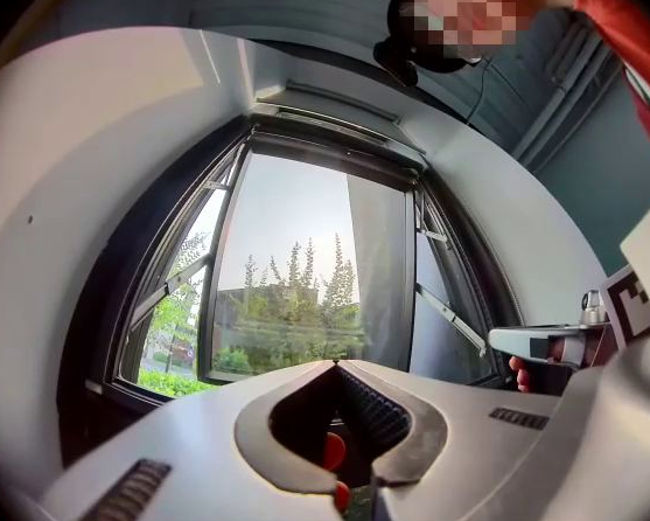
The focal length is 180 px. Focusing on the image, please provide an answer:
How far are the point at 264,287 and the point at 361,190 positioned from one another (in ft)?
1.624

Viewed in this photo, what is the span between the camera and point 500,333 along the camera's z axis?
0.407ft

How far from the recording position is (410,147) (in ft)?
2.136

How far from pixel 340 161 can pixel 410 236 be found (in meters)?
0.386

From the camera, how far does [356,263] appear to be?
1.943 ft

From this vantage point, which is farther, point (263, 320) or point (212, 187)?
point (263, 320)

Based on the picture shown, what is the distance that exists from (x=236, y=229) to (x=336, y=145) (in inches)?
17.24

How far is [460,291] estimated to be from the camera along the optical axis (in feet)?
1.367

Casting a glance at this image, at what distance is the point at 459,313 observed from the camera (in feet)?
1.325

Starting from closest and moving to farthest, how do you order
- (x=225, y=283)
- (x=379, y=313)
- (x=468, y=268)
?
(x=468, y=268)
(x=225, y=283)
(x=379, y=313)

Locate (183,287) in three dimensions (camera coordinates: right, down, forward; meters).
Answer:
(-0.327, 0.058, 0.350)

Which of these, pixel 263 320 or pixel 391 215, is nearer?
pixel 263 320

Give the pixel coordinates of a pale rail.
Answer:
(330, 97)

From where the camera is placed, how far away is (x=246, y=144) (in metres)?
0.540

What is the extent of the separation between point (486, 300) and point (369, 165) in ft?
1.907

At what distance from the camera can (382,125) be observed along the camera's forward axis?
2.520ft

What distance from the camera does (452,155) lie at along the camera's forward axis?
531 millimetres

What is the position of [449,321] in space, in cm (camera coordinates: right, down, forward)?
(35.8, 17.4, 41.8)
